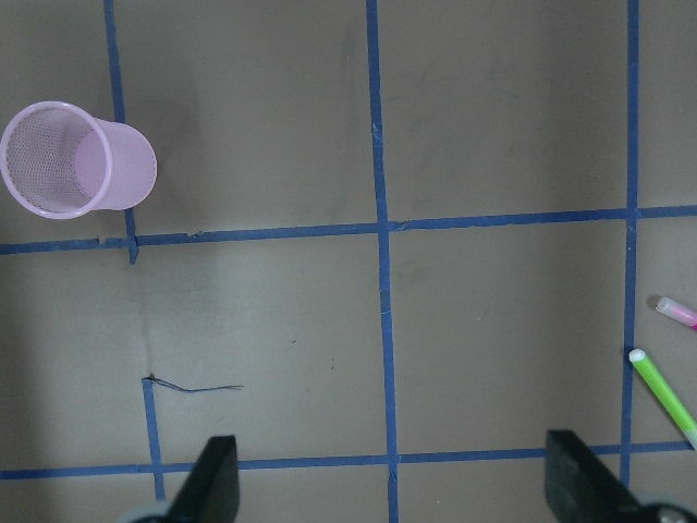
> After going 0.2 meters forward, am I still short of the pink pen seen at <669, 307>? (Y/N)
Y
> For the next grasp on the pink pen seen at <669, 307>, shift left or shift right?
right
